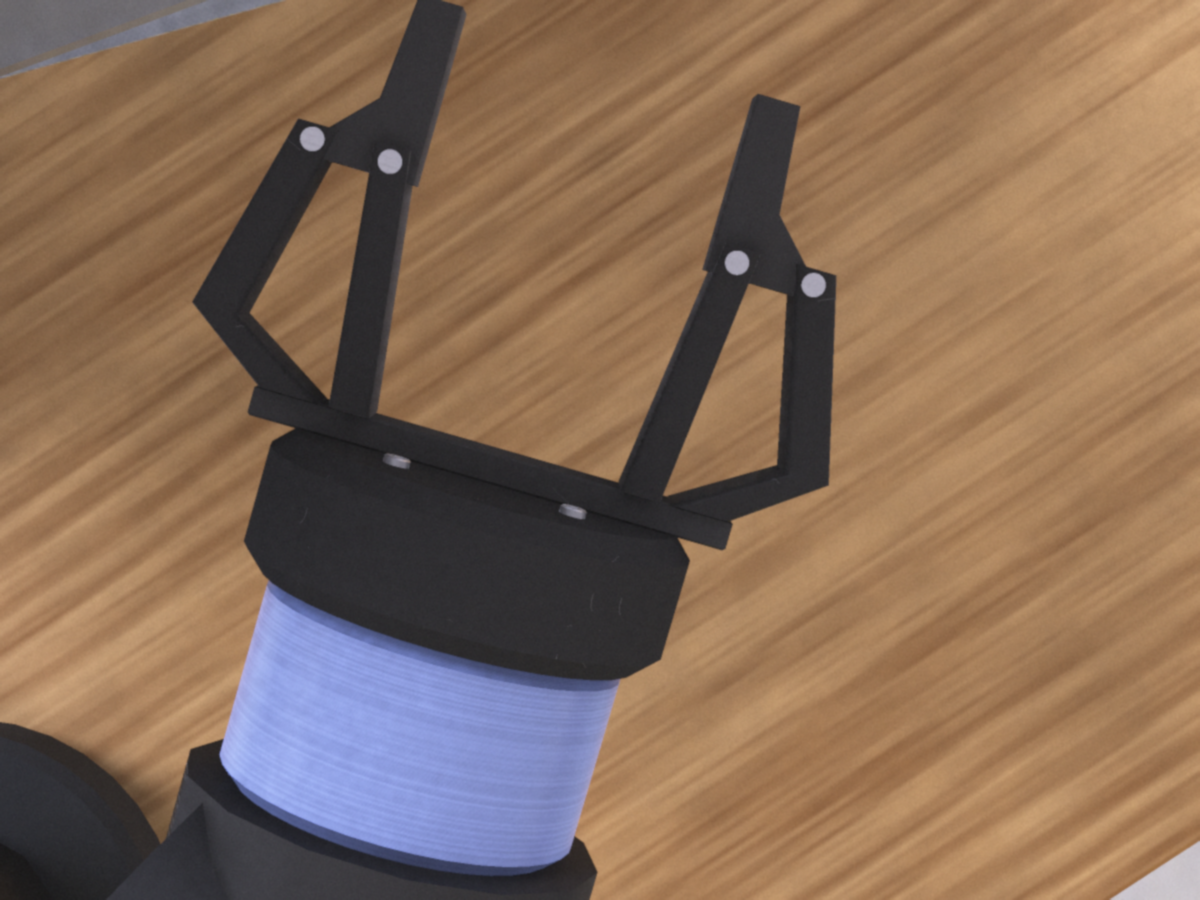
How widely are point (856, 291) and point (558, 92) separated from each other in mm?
119

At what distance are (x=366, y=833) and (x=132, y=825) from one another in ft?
1.074

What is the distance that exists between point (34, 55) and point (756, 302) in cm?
25.2

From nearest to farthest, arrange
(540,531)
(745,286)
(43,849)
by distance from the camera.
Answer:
(540,531), (745,286), (43,849)

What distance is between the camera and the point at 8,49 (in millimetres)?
709

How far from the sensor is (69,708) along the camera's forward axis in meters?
0.715

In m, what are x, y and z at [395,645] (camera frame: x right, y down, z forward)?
(-0.037, 0.035, 0.385)

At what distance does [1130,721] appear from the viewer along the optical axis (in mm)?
711

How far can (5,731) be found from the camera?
69.4 cm

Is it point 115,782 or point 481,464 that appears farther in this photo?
point 115,782

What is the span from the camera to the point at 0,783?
26.75 inches

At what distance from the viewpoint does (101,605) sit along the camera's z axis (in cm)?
71.5

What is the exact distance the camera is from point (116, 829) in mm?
681

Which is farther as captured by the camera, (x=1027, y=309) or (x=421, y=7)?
(x=1027, y=309)

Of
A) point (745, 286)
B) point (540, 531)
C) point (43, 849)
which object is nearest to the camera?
point (540, 531)

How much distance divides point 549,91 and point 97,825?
280 millimetres

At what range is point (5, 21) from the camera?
70.9 centimetres

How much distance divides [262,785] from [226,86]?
1.235 ft

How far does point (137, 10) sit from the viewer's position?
2.324 feet

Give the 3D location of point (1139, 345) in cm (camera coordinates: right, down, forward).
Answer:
(17.9, -3.5, 71.3)

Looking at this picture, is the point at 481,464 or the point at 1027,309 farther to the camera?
the point at 1027,309

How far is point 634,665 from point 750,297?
13.08 inches

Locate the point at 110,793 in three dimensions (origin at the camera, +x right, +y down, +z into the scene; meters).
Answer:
(-0.158, 0.111, 0.694)
